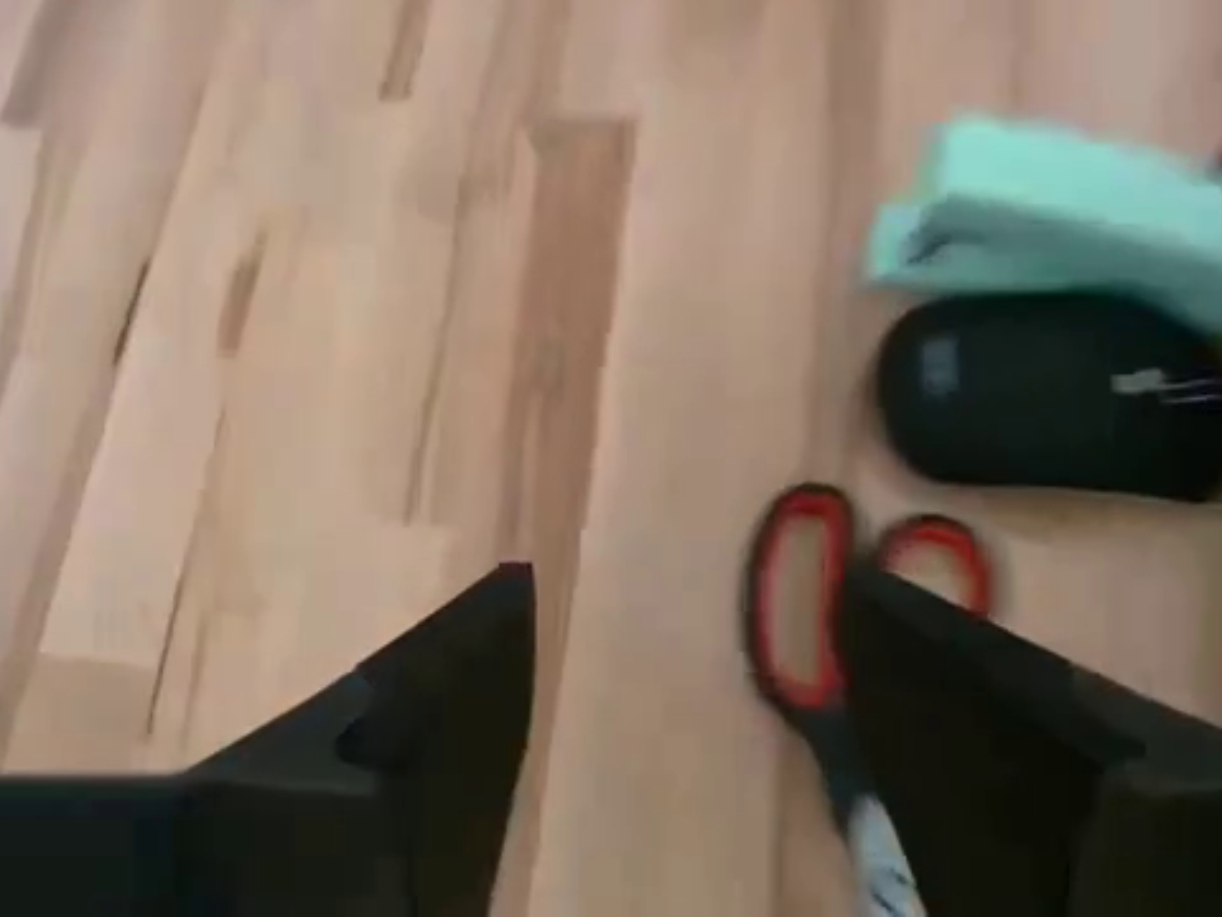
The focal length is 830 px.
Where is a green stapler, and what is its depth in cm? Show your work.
Pixel: (1080, 217)
Endpoints: (1084, 286), (1104, 140)
Apparent size = sqrt((1104 - 1084)**2 + (286 - 140)**2) = 147 px
Real size ~ 4.2 cm
Depth = focal length * real size / apparent size = 830 * 4.2 / 147 = 23.7 cm
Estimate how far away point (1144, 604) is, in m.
0.242
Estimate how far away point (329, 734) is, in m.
0.062
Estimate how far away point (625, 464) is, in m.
0.271
